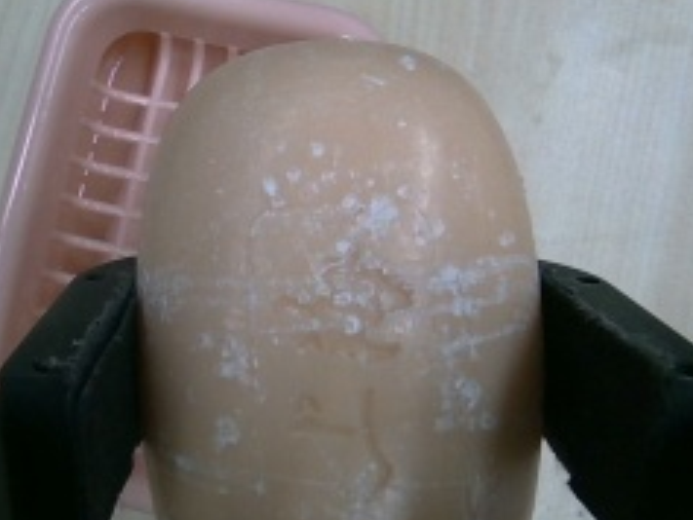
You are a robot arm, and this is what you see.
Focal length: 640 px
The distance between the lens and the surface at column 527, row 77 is 186 mm.
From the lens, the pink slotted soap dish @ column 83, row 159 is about 153 mm away.
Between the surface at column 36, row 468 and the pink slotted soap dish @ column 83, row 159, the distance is 107 mm.
